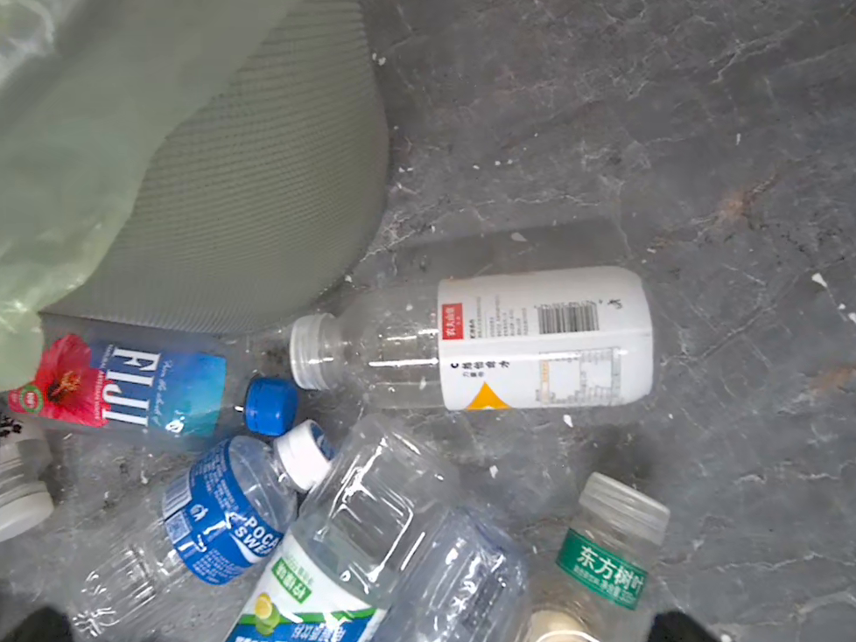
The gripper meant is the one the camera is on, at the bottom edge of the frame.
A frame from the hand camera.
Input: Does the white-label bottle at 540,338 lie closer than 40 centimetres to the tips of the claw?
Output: Yes
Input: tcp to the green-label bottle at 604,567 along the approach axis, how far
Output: Approximately 14.4 centimetres.
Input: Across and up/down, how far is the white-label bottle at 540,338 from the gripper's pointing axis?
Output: The sideways and vertical offset from the gripper's axis to the white-label bottle at 540,338 is 8.0 centimetres right and 5.3 centimetres down.
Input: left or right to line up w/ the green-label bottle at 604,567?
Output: Easy: right.
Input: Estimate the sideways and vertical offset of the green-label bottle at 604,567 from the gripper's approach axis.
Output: Move the gripper 11.5 centimetres right and 15.3 centimetres down.
